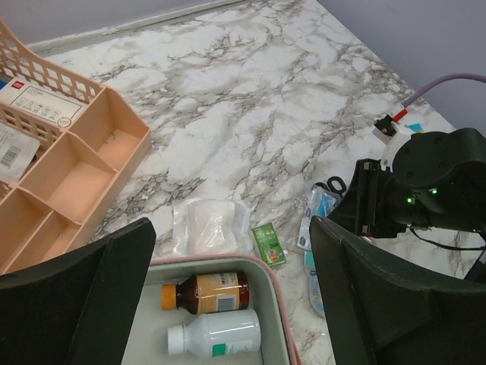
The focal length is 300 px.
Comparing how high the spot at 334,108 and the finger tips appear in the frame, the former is higher.
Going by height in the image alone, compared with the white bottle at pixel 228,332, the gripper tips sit higher.
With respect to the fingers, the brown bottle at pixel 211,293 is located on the left.
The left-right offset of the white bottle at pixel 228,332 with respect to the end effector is 1.1 centimeters left.
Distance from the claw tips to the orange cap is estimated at 22.6 centimeters.
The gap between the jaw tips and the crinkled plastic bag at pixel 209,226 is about 24.9 centimeters.
